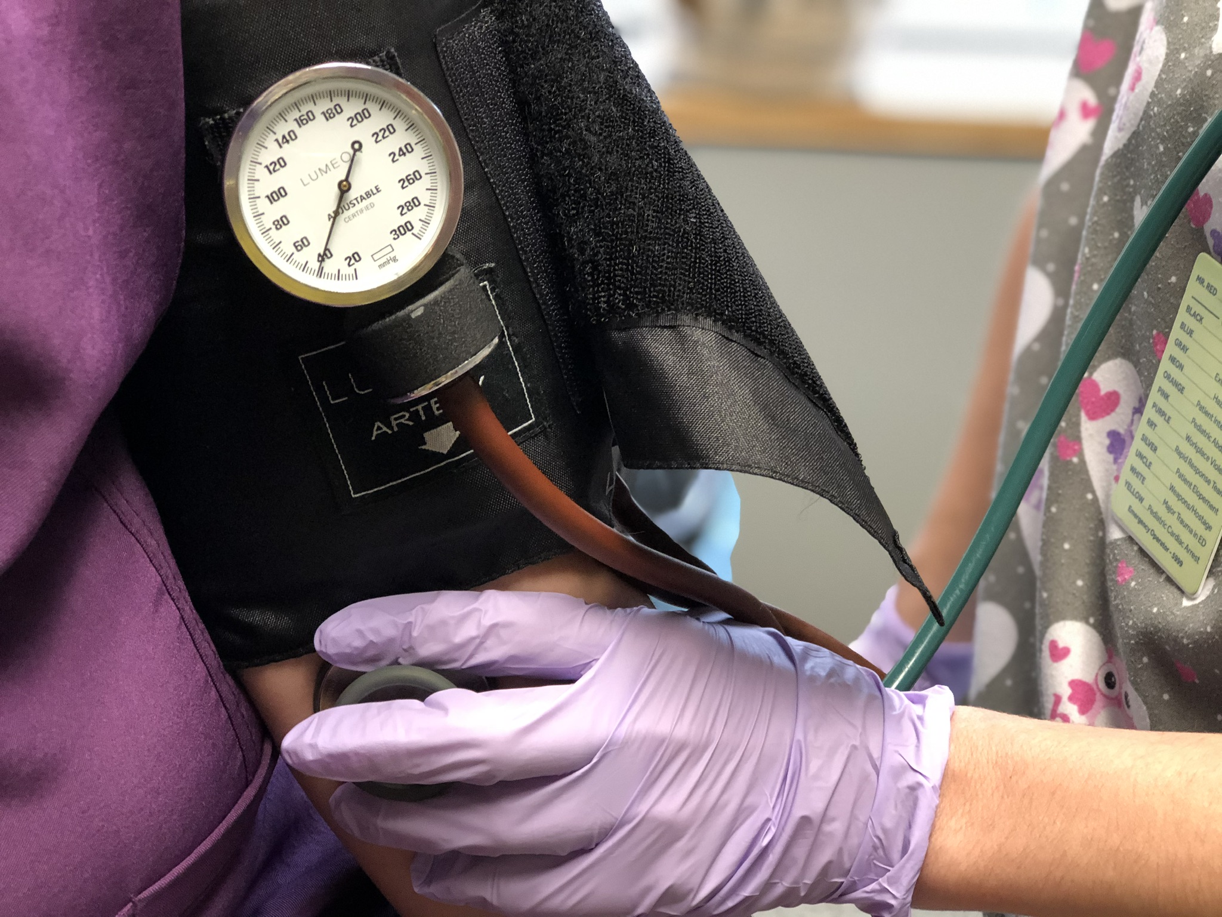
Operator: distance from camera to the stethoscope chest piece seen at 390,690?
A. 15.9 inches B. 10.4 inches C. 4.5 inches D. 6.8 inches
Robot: A
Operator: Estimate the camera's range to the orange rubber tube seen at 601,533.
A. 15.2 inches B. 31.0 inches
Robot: A
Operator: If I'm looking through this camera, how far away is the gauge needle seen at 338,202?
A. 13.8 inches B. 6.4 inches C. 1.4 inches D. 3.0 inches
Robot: A
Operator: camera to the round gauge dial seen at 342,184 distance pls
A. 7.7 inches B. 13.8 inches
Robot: B
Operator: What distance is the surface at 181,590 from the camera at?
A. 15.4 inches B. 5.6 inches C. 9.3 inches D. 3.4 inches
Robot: A
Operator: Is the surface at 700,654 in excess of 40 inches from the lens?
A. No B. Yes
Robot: A
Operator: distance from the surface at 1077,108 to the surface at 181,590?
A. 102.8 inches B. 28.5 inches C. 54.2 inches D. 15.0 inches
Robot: D
